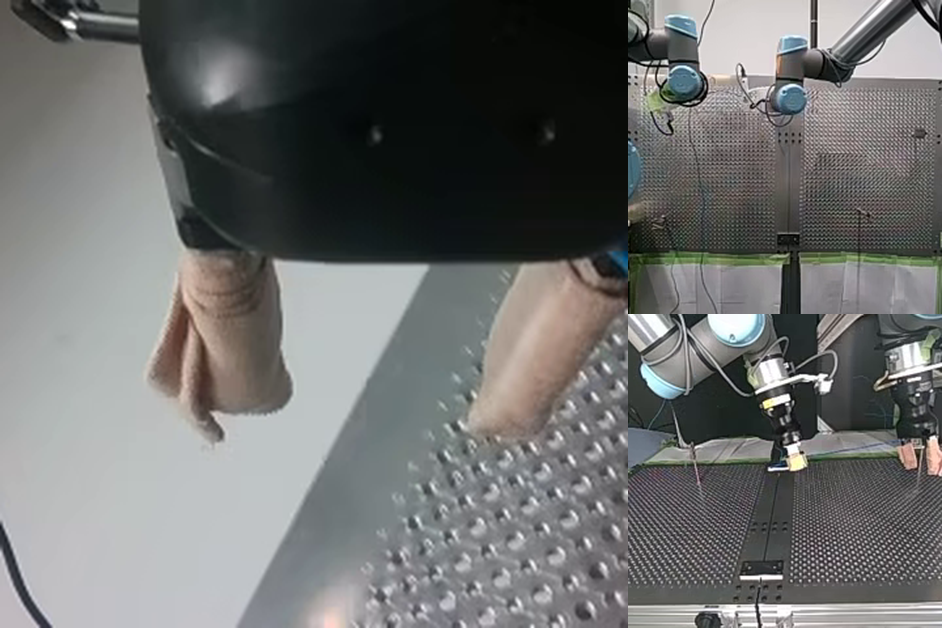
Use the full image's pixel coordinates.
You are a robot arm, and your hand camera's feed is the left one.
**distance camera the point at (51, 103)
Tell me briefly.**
About 2.00 m from the camera.

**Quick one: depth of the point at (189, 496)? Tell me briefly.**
Around 1.25 m.

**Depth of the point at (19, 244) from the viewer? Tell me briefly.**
1.70 m from the camera.

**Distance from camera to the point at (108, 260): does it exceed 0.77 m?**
Yes

